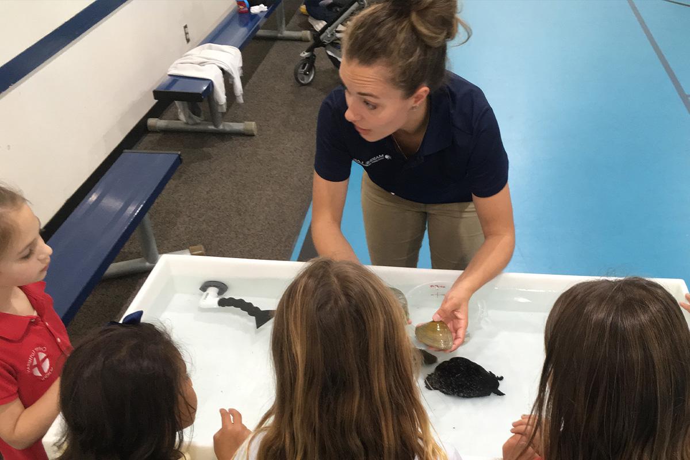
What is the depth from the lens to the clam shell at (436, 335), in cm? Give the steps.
Edges: (415, 335), (452, 335)
Physical size across the view ≈ 9.0 cm
Apparent size = 452 - 415 = 37 px
Focal length ≈ 570 px
Distance from the camera = focal length * physical size / apparent size = 570 * 9.0 / 37 = 138.6 cm
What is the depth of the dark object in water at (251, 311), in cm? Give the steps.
Edges: (217, 300), (271, 319)
Physical size across the view ≈ 15.0 cm
Apparent size = sqrt((271 - 217)^2 + (319 - 300)^2) = 57 px
Distance from the camera = focal length * physical size / apparent size = 570 * 15.0 / 57 = 150.0 cm
